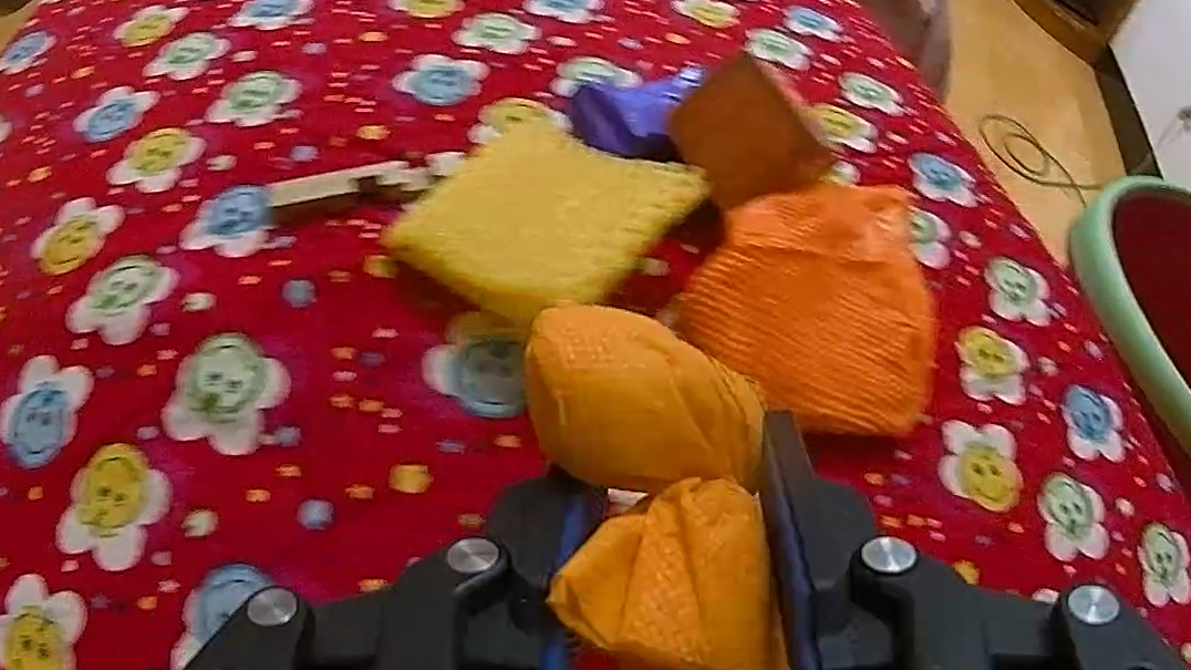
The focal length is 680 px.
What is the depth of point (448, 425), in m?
0.19
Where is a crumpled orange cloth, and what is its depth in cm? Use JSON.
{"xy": [655, 408], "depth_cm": 9.4}
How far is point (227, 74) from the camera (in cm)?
25.2
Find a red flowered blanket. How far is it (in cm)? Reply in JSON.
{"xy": [146, 297], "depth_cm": 17.4}
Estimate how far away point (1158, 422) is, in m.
0.27
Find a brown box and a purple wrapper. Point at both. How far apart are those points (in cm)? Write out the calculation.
Brown box: at (749, 131), depth: about 24.1 cm
Purple wrapper: at (622, 114), depth: about 26.1 cm
Gap across the image: about 4.9 cm
Depth gap = 26.1 - 24.1 = 2.0 cm
Total distance = sqrt(gap across the image^2 + depth gap^2) = sqrt(4.9^2 + 2.0^2) = 5.3 cm
